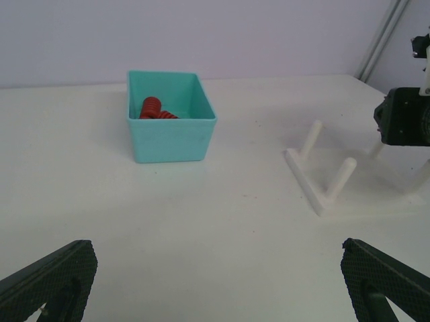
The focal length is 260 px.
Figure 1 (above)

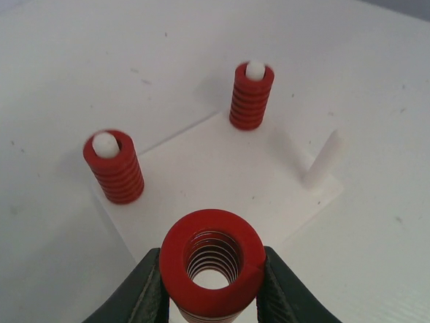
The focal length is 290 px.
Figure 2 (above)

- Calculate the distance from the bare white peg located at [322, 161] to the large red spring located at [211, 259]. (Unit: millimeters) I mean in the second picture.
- 145 millimeters
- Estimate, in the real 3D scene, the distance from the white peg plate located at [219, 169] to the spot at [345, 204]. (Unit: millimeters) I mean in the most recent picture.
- 105 millimeters
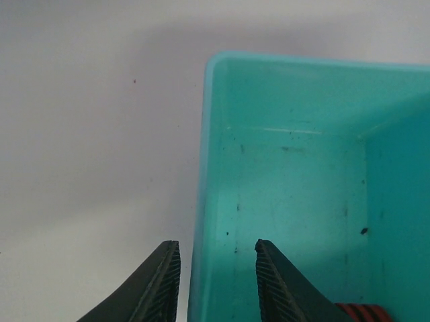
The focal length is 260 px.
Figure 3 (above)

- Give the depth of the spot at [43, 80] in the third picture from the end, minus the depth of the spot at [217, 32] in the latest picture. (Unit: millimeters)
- 283 millimeters
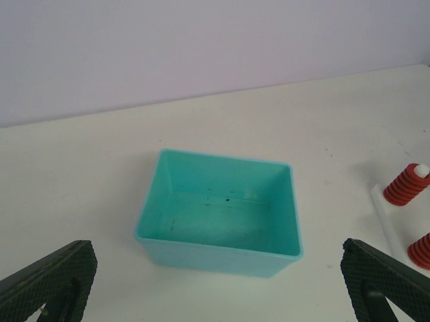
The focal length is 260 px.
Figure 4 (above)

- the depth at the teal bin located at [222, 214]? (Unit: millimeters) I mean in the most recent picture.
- 319 millimeters
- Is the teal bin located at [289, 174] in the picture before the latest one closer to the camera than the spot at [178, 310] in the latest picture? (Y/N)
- Y
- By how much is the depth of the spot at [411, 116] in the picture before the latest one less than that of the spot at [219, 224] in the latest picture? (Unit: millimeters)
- 182 millimeters
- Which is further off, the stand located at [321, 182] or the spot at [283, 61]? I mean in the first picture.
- the spot at [283, 61]
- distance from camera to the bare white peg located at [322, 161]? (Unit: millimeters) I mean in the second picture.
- 220 millimeters
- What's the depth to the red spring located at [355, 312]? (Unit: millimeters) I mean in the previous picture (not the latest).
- 136 millimeters
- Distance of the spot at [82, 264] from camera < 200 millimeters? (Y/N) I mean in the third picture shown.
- Y
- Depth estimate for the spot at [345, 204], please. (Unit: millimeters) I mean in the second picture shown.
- 230 millimeters
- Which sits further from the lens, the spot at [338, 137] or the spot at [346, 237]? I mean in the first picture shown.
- the spot at [338, 137]
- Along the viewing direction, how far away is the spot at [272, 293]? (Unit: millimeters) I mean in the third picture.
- 70 millimeters
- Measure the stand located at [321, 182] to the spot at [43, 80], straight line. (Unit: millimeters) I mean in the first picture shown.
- 489 millimeters
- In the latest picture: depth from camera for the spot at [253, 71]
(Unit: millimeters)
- 485 millimeters
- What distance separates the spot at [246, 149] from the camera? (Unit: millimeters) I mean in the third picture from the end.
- 247 millimeters
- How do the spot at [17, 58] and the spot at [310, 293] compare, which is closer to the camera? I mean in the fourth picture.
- the spot at [310, 293]
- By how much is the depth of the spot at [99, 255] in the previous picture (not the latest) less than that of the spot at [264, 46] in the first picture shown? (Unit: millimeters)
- 438 millimeters
